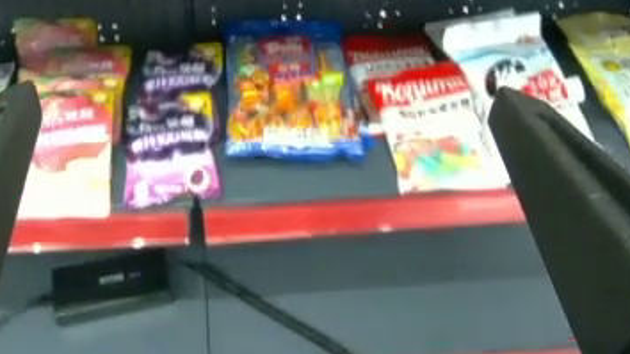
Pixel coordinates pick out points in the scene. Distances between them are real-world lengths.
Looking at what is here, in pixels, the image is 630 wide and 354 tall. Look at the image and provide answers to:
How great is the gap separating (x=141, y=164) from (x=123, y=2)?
0.24 metres

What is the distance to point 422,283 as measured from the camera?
1058 millimetres

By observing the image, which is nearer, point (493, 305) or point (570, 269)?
point (570, 269)

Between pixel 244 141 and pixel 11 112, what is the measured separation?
550 mm

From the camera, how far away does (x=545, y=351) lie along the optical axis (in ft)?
3.37

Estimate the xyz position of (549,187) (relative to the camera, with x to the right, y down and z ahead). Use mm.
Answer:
(39, 2, 108)

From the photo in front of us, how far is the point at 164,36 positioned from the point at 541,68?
0.49m

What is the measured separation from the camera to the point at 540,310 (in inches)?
41.92

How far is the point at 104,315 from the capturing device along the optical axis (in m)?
0.92

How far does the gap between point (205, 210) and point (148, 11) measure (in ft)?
1.00

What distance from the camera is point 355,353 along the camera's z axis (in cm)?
96.4

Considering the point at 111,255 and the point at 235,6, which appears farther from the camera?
the point at 111,255

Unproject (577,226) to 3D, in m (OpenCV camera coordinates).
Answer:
(0.041, 0.008, 0.101)

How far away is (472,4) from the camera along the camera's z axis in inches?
33.19

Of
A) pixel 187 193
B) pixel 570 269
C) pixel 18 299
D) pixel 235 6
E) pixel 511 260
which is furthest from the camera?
pixel 511 260

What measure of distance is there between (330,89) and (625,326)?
0.64 m

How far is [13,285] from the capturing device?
36.40 inches

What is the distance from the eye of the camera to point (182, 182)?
62.7cm

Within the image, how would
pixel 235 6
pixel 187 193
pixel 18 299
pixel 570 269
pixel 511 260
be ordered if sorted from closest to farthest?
pixel 570 269 < pixel 187 193 < pixel 235 6 < pixel 18 299 < pixel 511 260

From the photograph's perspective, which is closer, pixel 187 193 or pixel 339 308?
pixel 187 193

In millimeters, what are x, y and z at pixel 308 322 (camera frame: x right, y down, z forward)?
(-14, 236, 977)

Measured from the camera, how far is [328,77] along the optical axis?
0.73 m

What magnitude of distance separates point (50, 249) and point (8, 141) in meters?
0.57
